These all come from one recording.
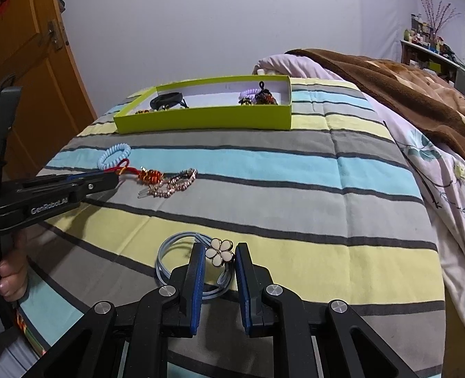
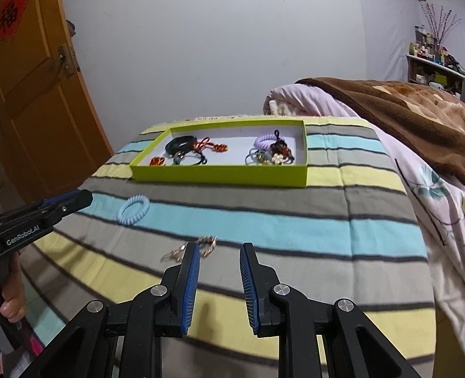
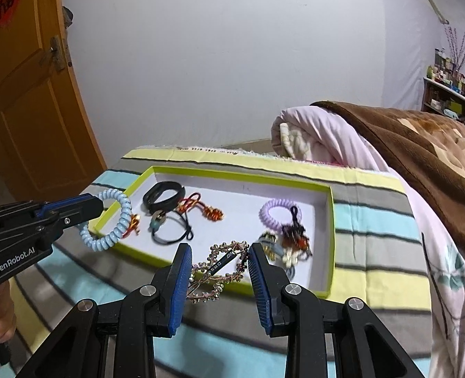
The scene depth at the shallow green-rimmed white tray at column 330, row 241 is 19.9 centimetres.
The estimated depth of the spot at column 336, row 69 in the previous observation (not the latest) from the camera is 129.0 centimetres.
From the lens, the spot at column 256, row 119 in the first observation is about 25.1 centimetres away.
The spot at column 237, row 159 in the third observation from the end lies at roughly 22.0 centimetres from the camera.
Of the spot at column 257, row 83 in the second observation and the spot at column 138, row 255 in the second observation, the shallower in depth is the spot at column 138, row 255 in the second observation.
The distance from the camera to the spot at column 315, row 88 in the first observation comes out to 35.8 centimetres.
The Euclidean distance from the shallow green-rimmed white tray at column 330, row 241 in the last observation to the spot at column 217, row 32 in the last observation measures 117.6 centimetres.
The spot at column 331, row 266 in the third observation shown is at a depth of 17.0 centimetres.
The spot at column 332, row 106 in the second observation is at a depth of 51.8 centimetres.
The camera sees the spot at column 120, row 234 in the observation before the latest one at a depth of 24.9 centimetres.
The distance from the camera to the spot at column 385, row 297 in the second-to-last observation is 13.1 centimetres.
